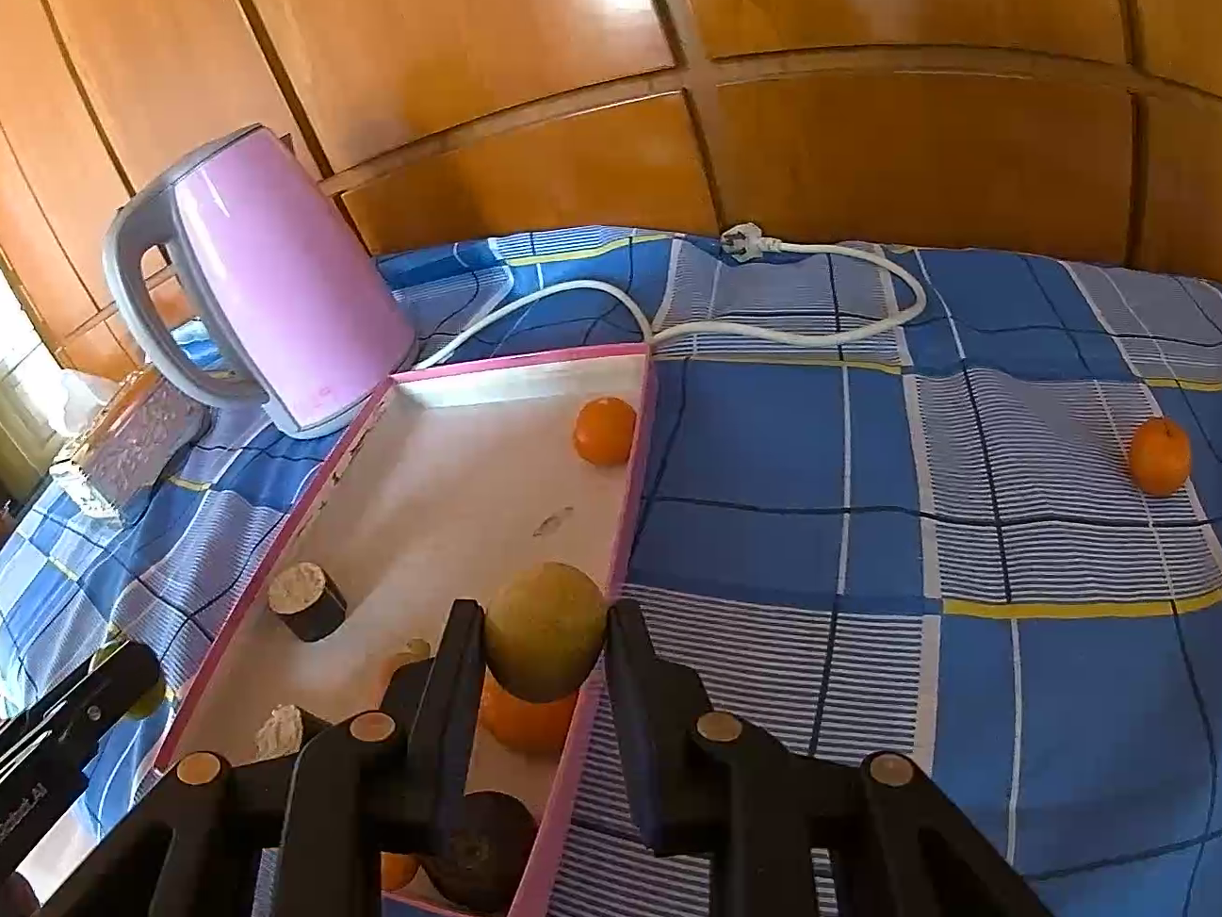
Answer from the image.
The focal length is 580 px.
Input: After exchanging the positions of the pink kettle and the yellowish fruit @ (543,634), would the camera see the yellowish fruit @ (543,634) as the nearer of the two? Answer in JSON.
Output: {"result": "no"}
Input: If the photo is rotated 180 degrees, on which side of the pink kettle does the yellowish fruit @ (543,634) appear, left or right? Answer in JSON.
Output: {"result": "left"}
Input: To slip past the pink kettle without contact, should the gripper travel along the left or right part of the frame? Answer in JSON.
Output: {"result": "right"}
